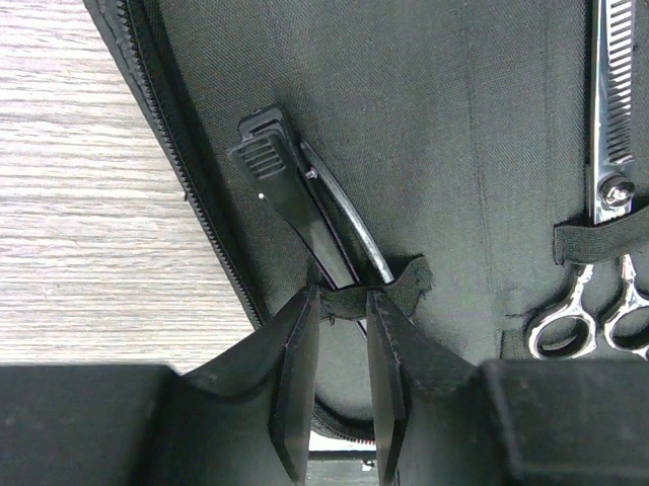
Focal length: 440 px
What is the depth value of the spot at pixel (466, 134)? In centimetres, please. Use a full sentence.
The z-distance from the camera to the spot at pixel (466, 134) is 12 centimetres.
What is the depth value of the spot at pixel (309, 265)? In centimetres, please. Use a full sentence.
The z-distance from the camera to the spot at pixel (309, 265) is 14 centimetres.
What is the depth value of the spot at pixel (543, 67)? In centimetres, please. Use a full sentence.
The z-distance from the camera to the spot at pixel (543, 67) is 11 centimetres.
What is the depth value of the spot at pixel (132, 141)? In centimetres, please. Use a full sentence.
The z-distance from the camera to the spot at pixel (132, 141) is 13 centimetres.
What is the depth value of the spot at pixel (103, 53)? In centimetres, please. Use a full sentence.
The z-distance from the camera to the spot at pixel (103, 53) is 12 centimetres.
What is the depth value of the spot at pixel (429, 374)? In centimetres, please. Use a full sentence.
The z-distance from the camera to the spot at pixel (429, 374) is 7 centimetres.
